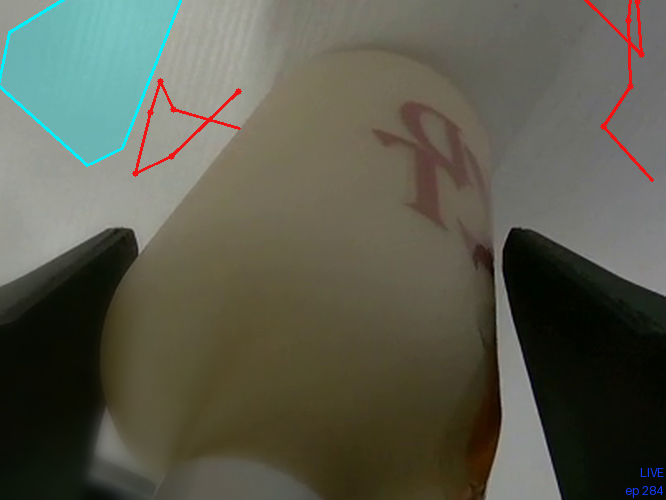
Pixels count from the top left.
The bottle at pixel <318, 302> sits 0.053 m from the gripper's fingertips.
